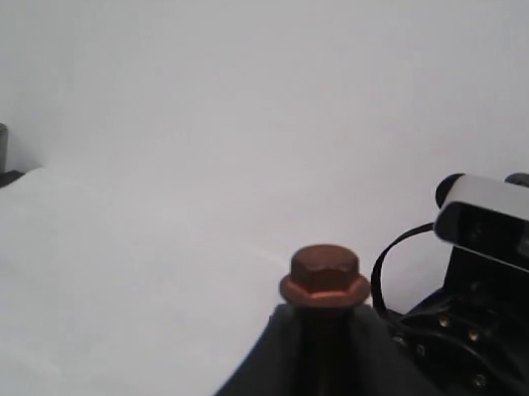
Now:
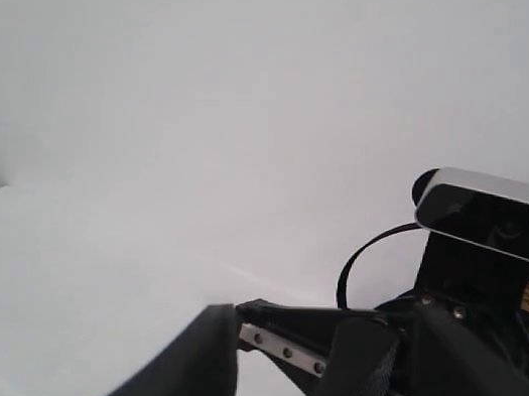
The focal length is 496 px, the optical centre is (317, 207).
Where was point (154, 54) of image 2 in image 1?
[191, 35]
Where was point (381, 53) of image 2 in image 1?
[420, 31]
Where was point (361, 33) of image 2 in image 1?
[399, 10]
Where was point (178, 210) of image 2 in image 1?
[214, 190]
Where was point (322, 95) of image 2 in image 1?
[359, 75]
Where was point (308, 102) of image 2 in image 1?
[344, 82]
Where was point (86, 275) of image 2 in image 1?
[125, 253]
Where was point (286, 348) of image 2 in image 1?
moved
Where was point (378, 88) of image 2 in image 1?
[416, 67]
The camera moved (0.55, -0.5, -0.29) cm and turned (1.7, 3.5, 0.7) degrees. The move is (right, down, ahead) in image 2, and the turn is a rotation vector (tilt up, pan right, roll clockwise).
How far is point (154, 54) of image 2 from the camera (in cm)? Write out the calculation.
Match in image 1: (191, 35)
Lens distortion: small
Corrected for the turn = (191, 35) rotated by (-1.7, -3.5, -0.7) degrees = (158, 50)
Parallax in x = 158 - 154 = 4 px, too small to triangulate
Depth by eye ~ 70.8 cm
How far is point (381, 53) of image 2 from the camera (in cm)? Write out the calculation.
Match in image 1: (420, 31)
Lens distortion: small
Corrected for the turn = (420, 31) rotated by (-1.7, -3.5, -0.7) degrees = (386, 48)
Parallax in x = 386 - 381 = 5 px, too small to triangulate
Depth by eye ~ 65.5 cm
